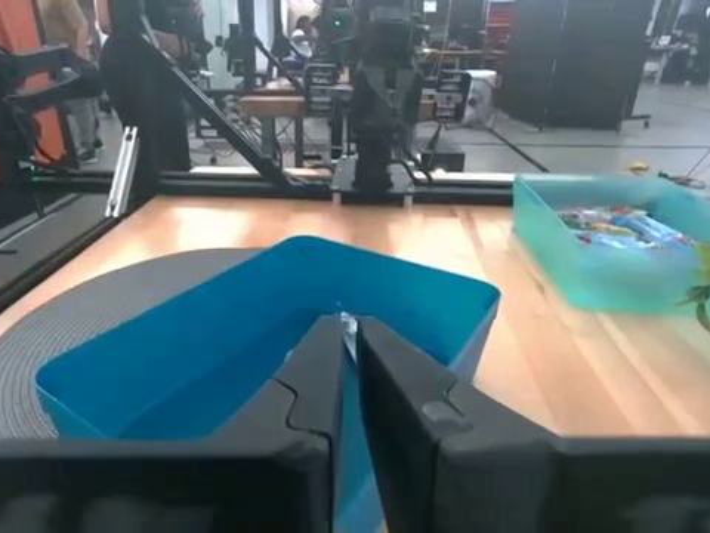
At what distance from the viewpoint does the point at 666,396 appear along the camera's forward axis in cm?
36.1

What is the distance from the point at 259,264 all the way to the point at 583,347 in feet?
0.90

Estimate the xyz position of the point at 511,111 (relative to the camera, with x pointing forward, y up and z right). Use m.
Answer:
(5.460, 1.721, 1.710)

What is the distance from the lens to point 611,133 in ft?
17.66

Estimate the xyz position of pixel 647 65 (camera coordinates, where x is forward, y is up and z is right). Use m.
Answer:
(5.129, 2.049, 2.958)

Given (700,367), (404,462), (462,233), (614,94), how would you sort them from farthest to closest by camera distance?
(614,94) > (462,233) > (700,367) > (404,462)

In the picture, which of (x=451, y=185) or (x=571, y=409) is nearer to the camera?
(x=571, y=409)

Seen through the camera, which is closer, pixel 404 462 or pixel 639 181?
pixel 404 462

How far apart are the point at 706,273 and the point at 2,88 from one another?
88.7cm

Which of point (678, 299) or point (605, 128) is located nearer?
point (678, 299)

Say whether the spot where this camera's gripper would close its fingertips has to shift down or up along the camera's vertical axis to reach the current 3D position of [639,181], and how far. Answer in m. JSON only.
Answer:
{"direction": "up", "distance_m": 0.129}

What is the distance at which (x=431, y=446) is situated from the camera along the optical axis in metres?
0.06

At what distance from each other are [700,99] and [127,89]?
6292 millimetres

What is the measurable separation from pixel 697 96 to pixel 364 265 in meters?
6.34

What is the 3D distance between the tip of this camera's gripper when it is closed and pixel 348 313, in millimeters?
318

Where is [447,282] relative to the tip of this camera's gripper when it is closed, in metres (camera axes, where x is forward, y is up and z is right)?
(0.260, 0.006, 0.069)

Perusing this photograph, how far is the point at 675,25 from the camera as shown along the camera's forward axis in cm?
486.4

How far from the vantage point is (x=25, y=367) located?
0.34 metres

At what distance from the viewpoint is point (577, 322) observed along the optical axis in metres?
0.45

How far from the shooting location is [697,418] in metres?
0.34

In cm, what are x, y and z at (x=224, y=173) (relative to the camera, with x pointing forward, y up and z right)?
(78.7, 15.7, -22.4)

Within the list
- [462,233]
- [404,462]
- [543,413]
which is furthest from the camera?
[462,233]

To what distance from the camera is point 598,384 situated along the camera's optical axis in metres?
0.37

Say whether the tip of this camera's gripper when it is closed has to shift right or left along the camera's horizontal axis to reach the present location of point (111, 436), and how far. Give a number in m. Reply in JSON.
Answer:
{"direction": "left", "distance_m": 0.149}

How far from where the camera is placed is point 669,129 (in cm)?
542.0

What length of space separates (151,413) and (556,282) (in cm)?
40.3

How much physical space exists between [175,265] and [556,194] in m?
0.51
